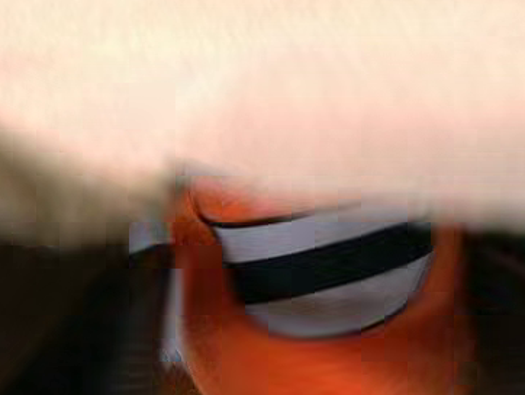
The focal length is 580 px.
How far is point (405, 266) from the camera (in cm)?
8.7
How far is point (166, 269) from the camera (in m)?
0.091
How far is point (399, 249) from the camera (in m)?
0.086
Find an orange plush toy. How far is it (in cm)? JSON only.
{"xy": [328, 347], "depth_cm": 8.9}
